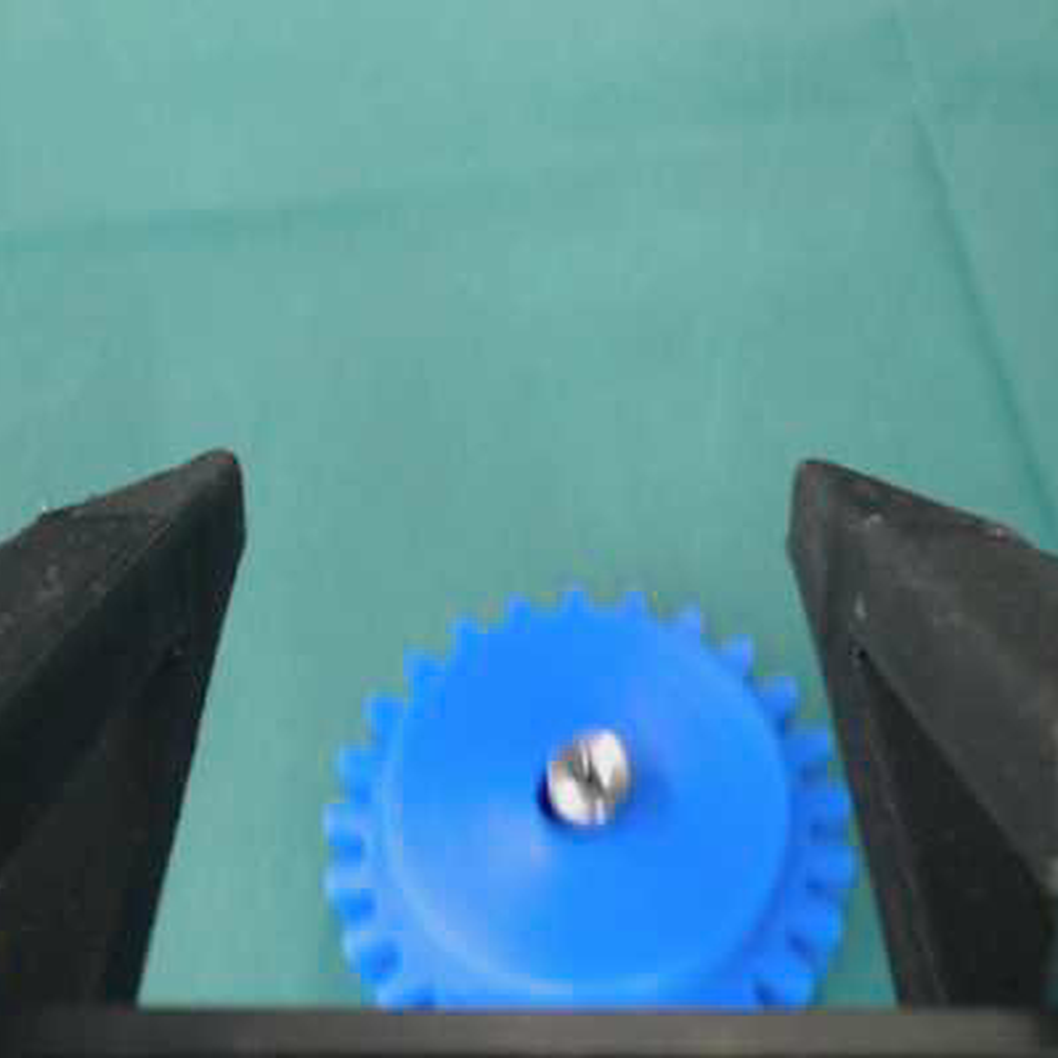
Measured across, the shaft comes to 1.3 cm.
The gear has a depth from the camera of 24.1 cm.
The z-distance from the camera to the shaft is 23.8 cm.
